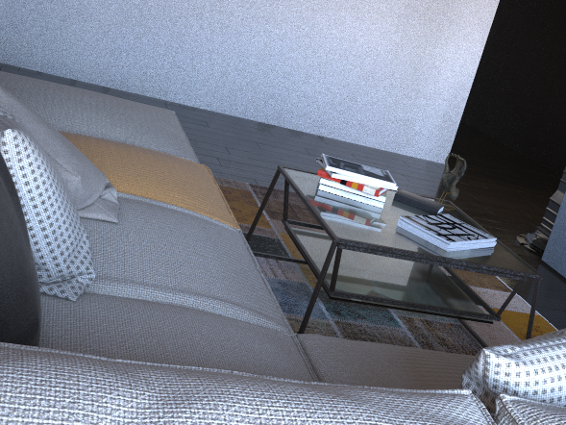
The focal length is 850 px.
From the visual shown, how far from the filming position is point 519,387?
1.27 m

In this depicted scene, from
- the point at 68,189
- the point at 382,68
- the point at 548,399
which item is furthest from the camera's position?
the point at 382,68

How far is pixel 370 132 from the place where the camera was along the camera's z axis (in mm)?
6402

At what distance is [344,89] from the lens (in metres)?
6.24

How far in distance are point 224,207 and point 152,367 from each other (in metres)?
1.68

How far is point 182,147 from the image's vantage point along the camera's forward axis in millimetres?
3325

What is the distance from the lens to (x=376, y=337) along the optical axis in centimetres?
298

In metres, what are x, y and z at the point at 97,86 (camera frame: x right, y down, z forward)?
(-1.24, -0.85, 5.80)

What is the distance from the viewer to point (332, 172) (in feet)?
9.94

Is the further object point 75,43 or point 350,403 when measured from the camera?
point 75,43

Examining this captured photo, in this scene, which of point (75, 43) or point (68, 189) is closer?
point (68, 189)

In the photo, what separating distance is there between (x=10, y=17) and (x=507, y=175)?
399cm

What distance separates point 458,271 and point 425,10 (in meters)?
2.83

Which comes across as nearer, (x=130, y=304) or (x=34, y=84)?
(x=130, y=304)

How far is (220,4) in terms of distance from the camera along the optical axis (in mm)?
5824

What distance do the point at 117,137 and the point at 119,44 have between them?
2780 millimetres

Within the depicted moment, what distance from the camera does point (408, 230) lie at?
2870 millimetres

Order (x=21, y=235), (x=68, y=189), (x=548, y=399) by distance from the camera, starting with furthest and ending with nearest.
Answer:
(x=68, y=189)
(x=21, y=235)
(x=548, y=399)

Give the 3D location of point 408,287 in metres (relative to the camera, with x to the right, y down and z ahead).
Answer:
(0.44, 0.26, 2.98)

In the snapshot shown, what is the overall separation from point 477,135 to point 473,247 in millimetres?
6172

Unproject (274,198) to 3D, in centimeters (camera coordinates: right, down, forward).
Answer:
(-4, -7, 431)

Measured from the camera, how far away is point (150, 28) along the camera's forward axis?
19.0ft

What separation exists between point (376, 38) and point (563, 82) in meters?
2.62
